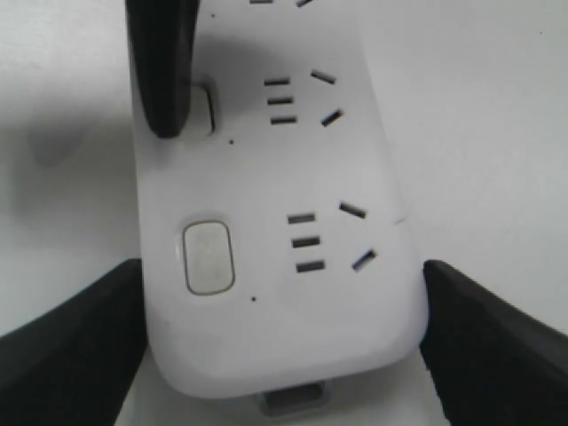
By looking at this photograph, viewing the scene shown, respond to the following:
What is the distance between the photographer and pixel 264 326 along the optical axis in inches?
3.99

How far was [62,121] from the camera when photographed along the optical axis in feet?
0.473

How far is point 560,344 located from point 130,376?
0.094m

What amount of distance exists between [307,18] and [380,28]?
54 millimetres

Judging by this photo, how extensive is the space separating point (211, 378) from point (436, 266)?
2.43 inches

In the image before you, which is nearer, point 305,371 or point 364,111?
point 305,371

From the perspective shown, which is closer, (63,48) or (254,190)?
(254,190)

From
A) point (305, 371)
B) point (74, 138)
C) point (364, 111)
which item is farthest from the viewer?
point (74, 138)

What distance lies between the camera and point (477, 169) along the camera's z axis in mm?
155

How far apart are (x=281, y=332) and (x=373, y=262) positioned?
0.028 m

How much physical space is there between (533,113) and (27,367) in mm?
176

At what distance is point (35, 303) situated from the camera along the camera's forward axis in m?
0.125

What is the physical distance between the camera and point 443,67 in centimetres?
16.9

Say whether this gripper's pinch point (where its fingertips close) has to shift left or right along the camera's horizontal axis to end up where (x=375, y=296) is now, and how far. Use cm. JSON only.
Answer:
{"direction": "right", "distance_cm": 2.1}

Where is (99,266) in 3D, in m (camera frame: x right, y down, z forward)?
(-0.054, 0.022, 0.130)

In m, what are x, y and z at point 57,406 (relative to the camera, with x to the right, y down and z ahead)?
(-0.038, 0.036, 0.074)

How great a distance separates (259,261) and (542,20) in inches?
6.41

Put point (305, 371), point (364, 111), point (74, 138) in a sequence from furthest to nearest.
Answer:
point (74, 138) > point (364, 111) > point (305, 371)

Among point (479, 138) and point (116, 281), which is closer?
point (116, 281)

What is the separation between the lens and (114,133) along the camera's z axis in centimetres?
14.5

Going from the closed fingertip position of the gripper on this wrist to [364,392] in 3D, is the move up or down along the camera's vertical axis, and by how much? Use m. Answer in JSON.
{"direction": "down", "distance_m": 0.026}

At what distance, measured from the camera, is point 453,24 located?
6.94 inches

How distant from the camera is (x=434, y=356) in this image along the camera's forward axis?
11.1 centimetres

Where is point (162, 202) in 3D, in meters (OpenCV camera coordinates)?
(-0.029, 0.002, 0.108)

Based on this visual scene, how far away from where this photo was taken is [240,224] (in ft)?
0.355

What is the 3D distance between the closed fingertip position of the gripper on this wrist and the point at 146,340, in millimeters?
40

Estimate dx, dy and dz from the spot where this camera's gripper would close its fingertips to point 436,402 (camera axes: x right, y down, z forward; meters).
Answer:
(0.043, 0.029, 0.009)
